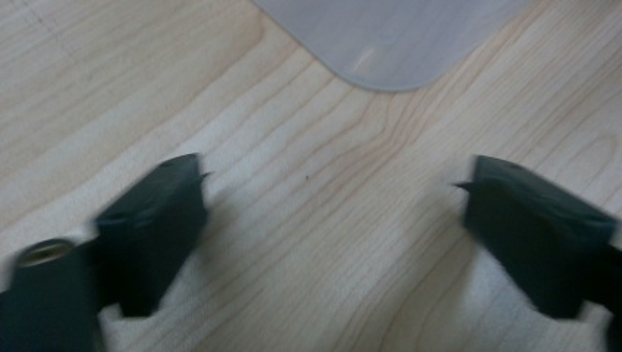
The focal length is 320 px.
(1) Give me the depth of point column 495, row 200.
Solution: About 77 millimeters.
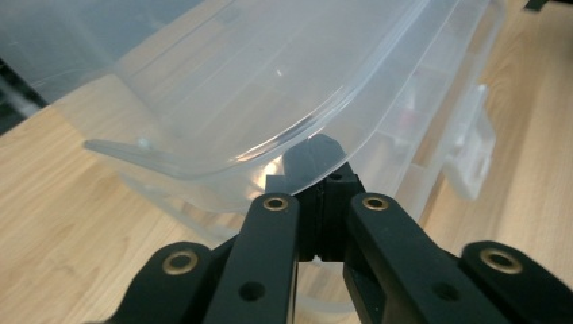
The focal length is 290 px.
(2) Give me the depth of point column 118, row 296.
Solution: About 237 millimeters.
